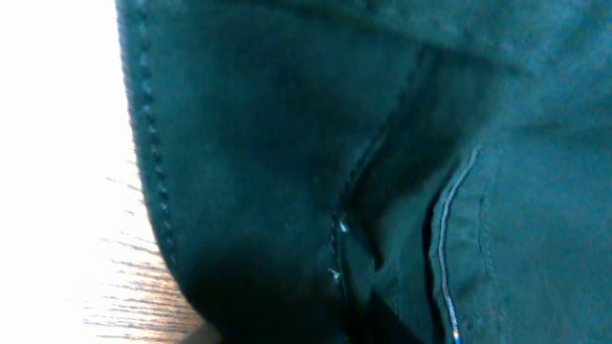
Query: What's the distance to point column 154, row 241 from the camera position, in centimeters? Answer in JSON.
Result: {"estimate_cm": 8.2}
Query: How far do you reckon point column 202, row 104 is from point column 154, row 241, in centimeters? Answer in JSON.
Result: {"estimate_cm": 3.8}
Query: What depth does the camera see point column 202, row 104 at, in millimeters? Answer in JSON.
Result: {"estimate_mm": 78}
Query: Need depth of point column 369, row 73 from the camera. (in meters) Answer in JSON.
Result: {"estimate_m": 0.101}
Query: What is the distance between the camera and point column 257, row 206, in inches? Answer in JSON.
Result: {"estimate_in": 3.5}
